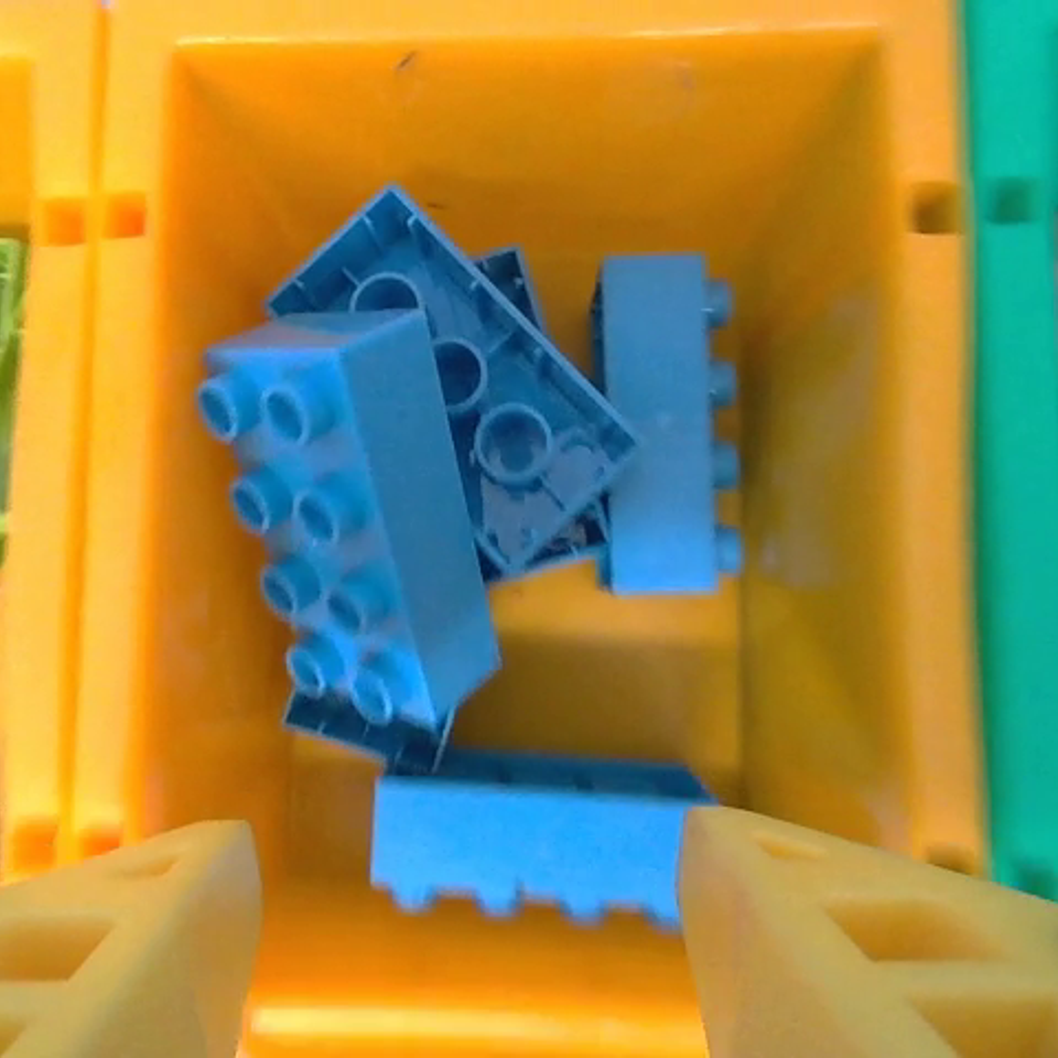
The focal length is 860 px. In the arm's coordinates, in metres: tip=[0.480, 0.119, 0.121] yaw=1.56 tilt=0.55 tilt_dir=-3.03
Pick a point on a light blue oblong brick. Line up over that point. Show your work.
Light blue oblong brick: pixel (530, 836)
Going straight down, the gripper lands at: (495, 749)
Offset right in the image ≈ 0.007 m
Offset up in the image ≈ -0.013 m
Image right, in the arm's axes = (cos(yaw), sin(yaw)) = (cos(1.56), sin(1.56)) = (0.011, 1.000)
Image up, in the arm's axes = (-sin(yaw), cos(yaw)) = (-1.000, 0.011)
Move = offset right × image right + offset up × image up = 0.007 × (0.011, 1.000) + (-0.013) × (-1.000, 0.011) = (0.013, 0.007) m
Target = tip + move = (0.480, 0.119) + (0.013, 0.007) = (0.493, 0.126) m
Distance to move = √(0.013² + 0.007²) = 0.015 m
Lined up already (within 0.02 m)? 0.015 < 0.02, so yes
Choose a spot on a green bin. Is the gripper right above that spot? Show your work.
Green bin: pixel (992, 444)
Going straight down, the gripper lands at: (495, 749)
Offset right in the image ≈ 0.068 m
Offset up in the image ≈ 0.047 m
Image right, in the arm's axes = (cos(yaw), sin(yaw)) = (cos(1.56), sin(1.56)) = (0.011, 1.000)
Image up, in the arm's axes = (-sin(yaw), cos(yaw)) = (-1.000, 0.011)
Move = offset right × image right + offset up × image up = 0.068 × (0.011, 1.000) + 0.047 × (-1.000, 0.011) = (-0.046, 0.069) m
Target = tip + move = (0.480, 0.119) + (-0.046, 0.069) = (0.434, 0.188) m
Distance to move = √((-0.046)² + 0.069²) = 0.083 m
Lined up (within 0.02 m)? 0.083 ≥ 0.02, so no
